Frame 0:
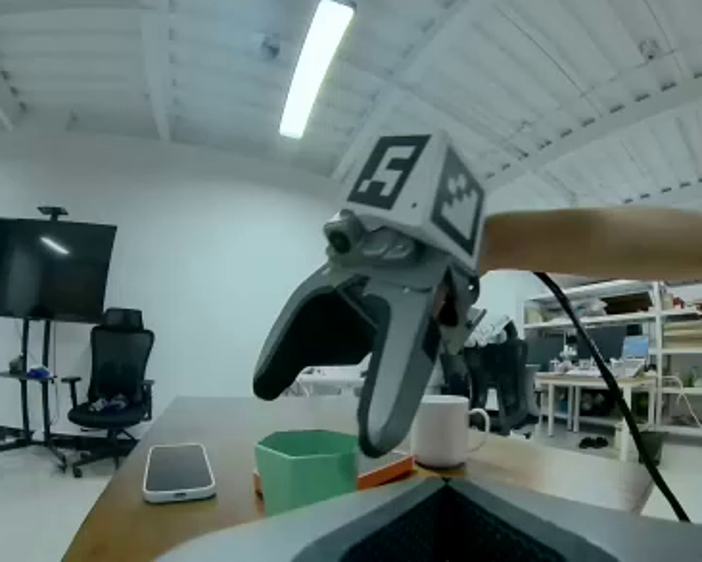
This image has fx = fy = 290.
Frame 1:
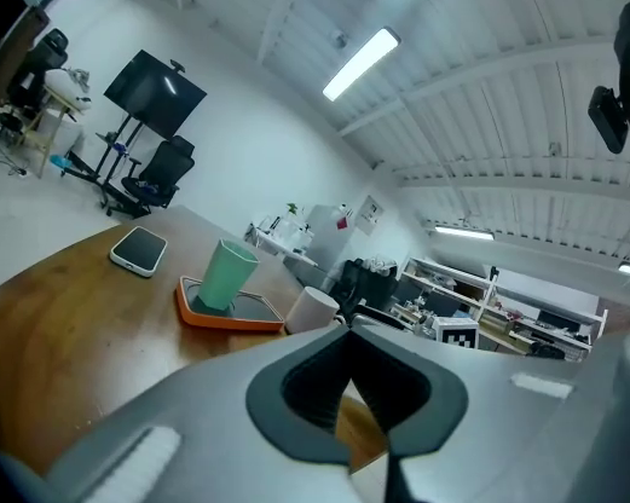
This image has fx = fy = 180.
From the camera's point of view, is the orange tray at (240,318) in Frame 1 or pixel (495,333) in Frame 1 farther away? It's pixel (495,333) in Frame 1.
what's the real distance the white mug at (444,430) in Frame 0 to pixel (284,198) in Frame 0 That's roughly 310.2 centimetres.
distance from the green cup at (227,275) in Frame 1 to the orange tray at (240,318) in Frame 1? The distance is about 7.2 centimetres.
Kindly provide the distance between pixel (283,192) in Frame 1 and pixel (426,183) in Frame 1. 247.3 centimetres
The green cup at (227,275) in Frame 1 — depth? That's 25.3 centimetres.
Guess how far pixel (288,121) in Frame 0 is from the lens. 220.6 centimetres from the camera.
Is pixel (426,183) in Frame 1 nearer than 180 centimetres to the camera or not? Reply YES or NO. NO
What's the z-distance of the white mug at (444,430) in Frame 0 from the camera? 33.2 centimetres from the camera.
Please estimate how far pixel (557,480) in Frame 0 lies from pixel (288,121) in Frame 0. 255.2 centimetres or so.
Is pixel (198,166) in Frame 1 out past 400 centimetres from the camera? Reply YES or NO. NO
